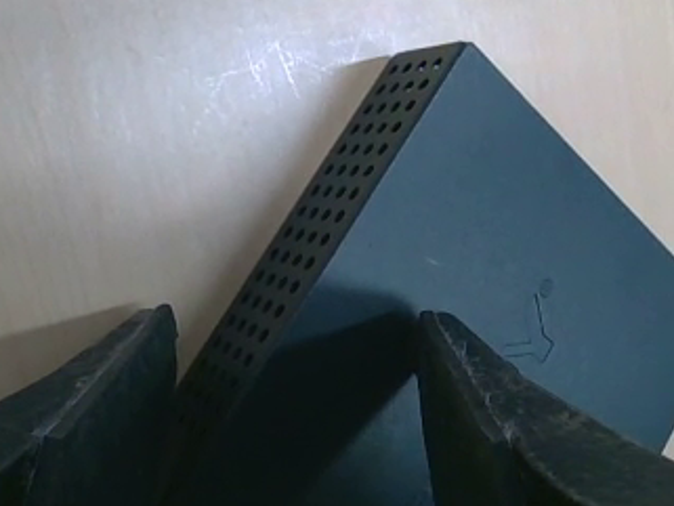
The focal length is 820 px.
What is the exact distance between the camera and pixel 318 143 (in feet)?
0.550

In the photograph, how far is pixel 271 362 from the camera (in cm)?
13.5

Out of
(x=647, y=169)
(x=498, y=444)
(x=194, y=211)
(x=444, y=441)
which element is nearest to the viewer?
(x=498, y=444)

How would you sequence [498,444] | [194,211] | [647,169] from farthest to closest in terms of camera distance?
[647,169] → [194,211] → [498,444]

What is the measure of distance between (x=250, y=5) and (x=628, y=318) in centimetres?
10.0

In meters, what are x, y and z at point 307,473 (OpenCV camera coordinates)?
(-0.005, 0.037, 0.139)

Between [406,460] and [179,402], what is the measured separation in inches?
1.65

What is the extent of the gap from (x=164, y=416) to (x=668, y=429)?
113mm

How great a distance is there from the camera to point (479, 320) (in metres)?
0.154

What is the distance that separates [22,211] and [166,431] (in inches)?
1.79

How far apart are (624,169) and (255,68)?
0.104m

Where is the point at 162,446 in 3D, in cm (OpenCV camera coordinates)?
(-2.9, 3.2, 13.6)

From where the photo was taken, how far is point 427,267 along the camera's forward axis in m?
0.147

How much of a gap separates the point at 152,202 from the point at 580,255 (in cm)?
8.4

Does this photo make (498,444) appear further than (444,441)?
No

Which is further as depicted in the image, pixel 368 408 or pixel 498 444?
pixel 368 408

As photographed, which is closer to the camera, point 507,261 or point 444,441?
point 444,441

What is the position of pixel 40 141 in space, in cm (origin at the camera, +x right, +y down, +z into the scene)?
(-5.2, -1.9, 14.2)

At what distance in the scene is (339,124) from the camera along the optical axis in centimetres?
16.9

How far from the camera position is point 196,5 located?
152 mm

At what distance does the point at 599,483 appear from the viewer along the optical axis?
72mm

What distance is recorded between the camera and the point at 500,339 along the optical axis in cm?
15.6

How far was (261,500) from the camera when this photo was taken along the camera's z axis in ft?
0.444
